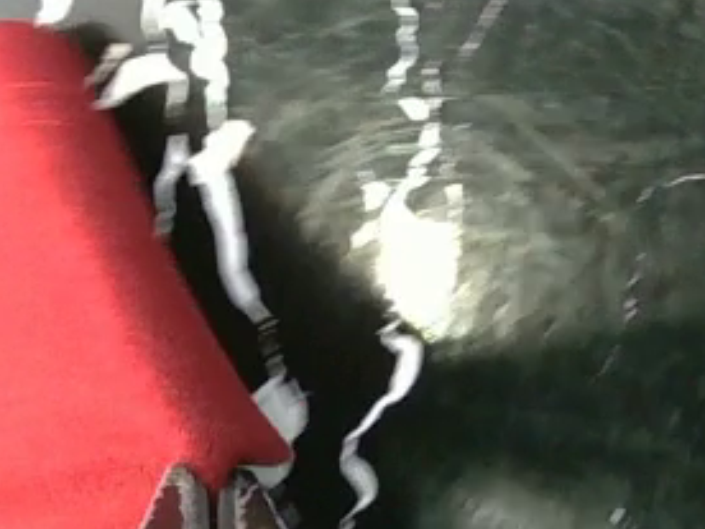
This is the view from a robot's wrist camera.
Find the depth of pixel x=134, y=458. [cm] 15.8 cm
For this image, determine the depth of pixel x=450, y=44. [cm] 14.3 cm
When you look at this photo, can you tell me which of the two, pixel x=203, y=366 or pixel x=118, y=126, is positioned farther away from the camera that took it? pixel x=118, y=126
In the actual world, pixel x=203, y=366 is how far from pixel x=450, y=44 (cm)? 5.8 cm
